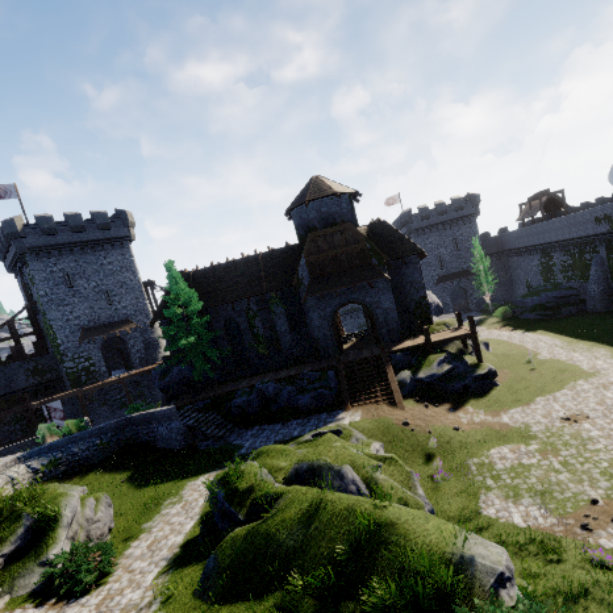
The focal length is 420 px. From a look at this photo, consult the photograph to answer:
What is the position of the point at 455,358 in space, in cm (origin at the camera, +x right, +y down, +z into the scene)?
(982, 344, 2681)

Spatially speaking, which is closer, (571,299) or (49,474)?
(49,474)

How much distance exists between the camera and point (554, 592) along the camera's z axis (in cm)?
980

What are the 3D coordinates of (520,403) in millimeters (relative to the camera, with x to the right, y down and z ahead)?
(12320, 5581, 23146)

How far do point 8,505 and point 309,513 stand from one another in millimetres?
10827

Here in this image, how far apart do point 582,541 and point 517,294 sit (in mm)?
58591

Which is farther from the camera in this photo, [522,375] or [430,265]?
[430,265]

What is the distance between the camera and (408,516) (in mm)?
9755

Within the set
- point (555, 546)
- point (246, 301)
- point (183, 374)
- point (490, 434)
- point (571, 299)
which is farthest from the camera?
point (571, 299)

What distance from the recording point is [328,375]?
26.7m

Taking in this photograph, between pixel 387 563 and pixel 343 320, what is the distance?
60590mm

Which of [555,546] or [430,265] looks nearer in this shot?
[555,546]

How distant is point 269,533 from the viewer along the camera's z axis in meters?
10.4

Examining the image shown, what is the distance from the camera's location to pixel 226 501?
42.1ft

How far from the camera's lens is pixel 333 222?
3309 centimetres

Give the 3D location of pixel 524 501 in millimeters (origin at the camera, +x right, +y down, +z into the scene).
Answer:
(7904, 7091, 14345)

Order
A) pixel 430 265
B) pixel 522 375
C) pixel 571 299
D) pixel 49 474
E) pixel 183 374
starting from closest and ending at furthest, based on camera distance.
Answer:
pixel 49 474, pixel 522 375, pixel 183 374, pixel 571 299, pixel 430 265

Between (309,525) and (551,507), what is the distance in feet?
30.3

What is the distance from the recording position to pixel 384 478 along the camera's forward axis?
15160mm

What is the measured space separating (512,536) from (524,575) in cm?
189

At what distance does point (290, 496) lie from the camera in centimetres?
1184

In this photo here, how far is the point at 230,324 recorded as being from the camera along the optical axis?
34.4 m

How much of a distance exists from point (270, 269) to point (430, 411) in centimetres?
1728
